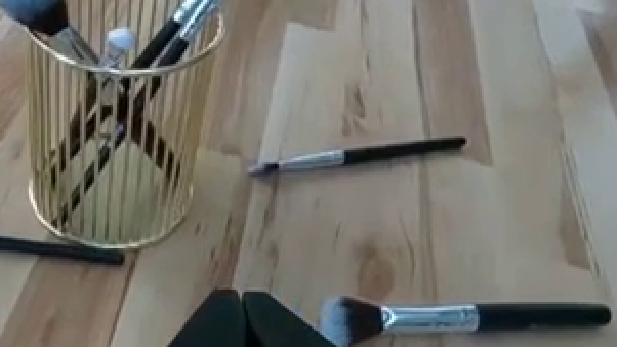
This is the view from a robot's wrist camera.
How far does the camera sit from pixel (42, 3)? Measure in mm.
The depth is 218 millimeters.
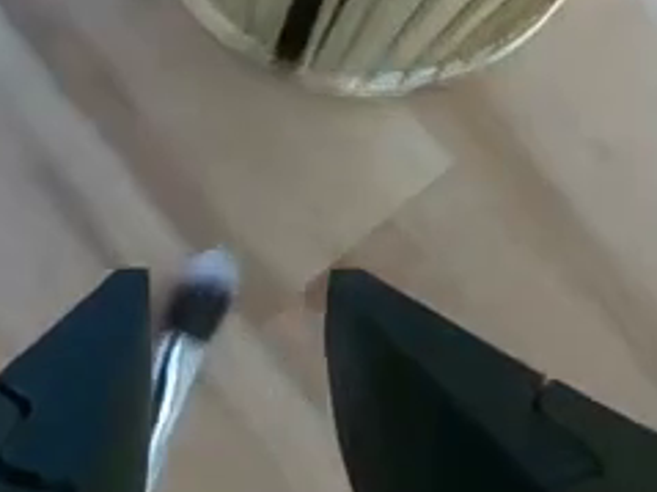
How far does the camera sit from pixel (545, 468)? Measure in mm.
The depth is 68 millimeters.
